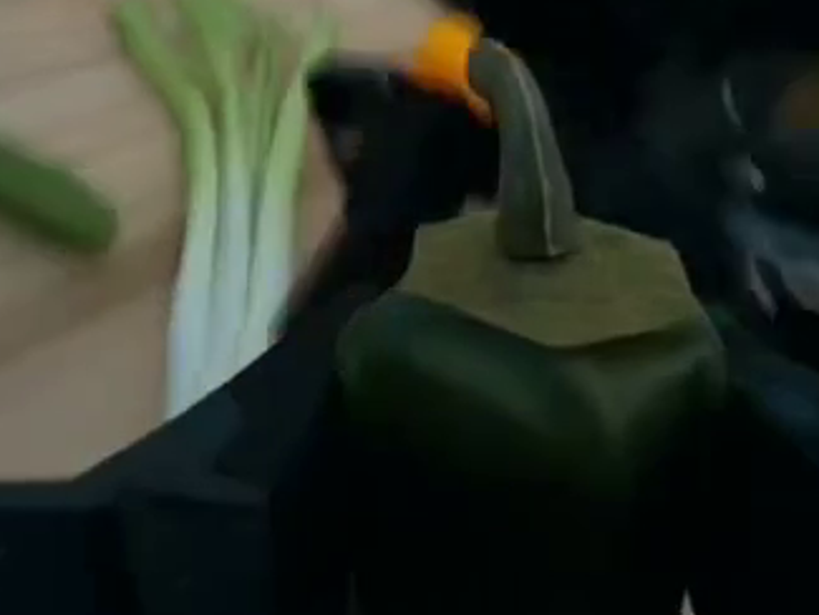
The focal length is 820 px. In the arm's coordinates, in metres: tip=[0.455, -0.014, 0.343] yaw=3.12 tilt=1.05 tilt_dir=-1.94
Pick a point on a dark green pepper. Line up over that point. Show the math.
Dark green pepper: pixel (532, 386)
Spot straight below the gripper: (509, 328)
Error right in the image ≈ -0.016 m (as if seen from straight overhead; perspective puts the point's pixel right of the landing spot)
Error up in the image ≈ -0.019 m
Image right, in the arm's axes = (cos(yaw), sin(yaw)) = (cos(3.12), sin(3.12)) = (-1.000, 0.022)
Image up, in the arm's axes = (-sin(yaw), cos(yaw)) = (-0.022, -1.000)
Move = error right · image right + error up · image up = -0.016 · (-1.000, 0.022) + (-0.019) · (-0.022, -1.000) = (0.016, 0.019) m
Goal = tip + move = (0.455, -0.014) + (0.016, 0.019) = (0.471, 0.005) m
Length of the move = √(0.016² + 0.019²) = 0.025 m
Lined up to begin with (within 0.02 m)? 0.025 ≥ 0.02, so no
